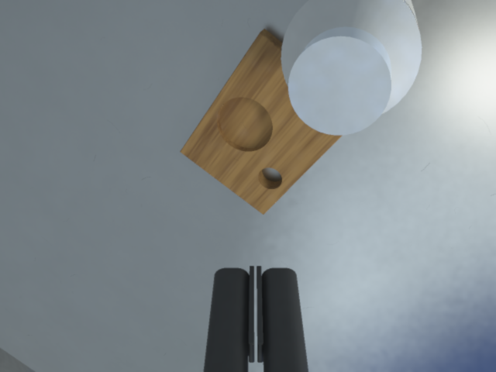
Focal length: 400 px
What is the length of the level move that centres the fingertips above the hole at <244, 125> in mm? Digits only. 40
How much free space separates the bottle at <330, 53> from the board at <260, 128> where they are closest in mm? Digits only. 9
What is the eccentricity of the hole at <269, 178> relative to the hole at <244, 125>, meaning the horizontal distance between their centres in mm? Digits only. 39
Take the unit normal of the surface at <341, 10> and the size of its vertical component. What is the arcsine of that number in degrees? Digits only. 29
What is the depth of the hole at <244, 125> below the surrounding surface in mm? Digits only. 5
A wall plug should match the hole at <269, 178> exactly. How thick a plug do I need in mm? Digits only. 16
